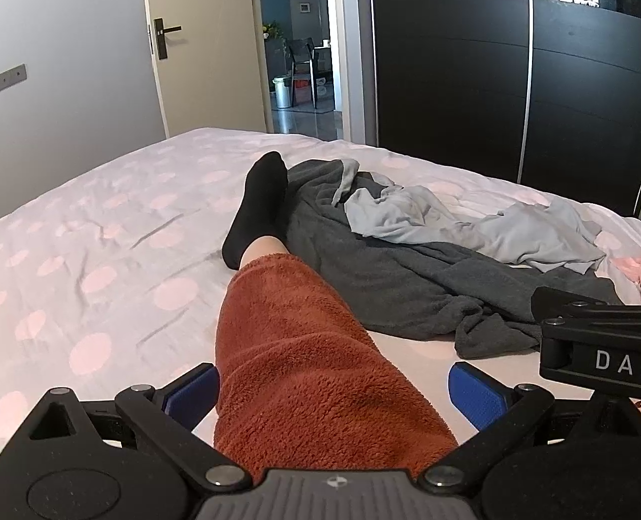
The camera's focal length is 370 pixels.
**Question:** Please tell me the depth of the point at (552, 252) as seen from the camera. Answer in cm.
**Answer:** 46.3

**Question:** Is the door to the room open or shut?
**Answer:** It is open.

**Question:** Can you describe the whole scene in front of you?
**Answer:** You are looking across a bed with a pale, pink-dotted cover, where someone's leg in rust-red fleece lies next to a heap of dark and light grey clothes. Behind the bed are a cream door, a doorway leading to another room with a chair, and large dark panels on the right. Black gripper jaws with blue pads are in the foreground.

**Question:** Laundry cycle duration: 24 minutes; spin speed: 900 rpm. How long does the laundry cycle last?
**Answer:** The laundry cycle lasts 24 minutes.

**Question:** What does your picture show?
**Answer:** A person's leg in rust-red fleece and a black sock is stretched out on a bed beside some crumpled grey clothes, seen past a gripper's jaws.

**Question:** The rust fleece trouser seen at (304, 373) is how far from the camera (cm)?
**Answer:** 22.6

**Question:** What is the true 3D distance from the bed seen at (59, 264) to the rust fleece trouser seen at (304, 373) (cm)?
**Answer:** 63.1

